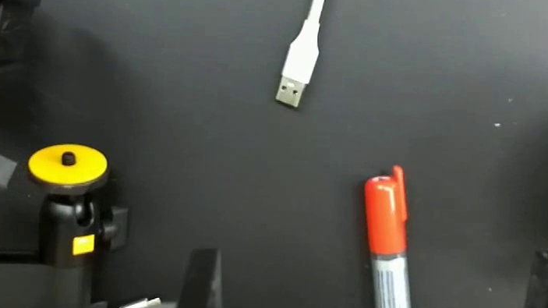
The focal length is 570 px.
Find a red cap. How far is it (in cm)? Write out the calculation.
Location: (383, 187)
Edges: (383, 175), (390, 254)
Span in the image = sqrt((390 - 383)^2 + (254 - 175)^2) = 79 px
True span ≈ 3.9 cm
Distance = focal length * true span / span in the image = 570 * 3.9 / 79 = 28.1 cm
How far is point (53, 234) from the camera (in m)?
0.269
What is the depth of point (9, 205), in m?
0.308
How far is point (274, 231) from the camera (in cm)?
30.1
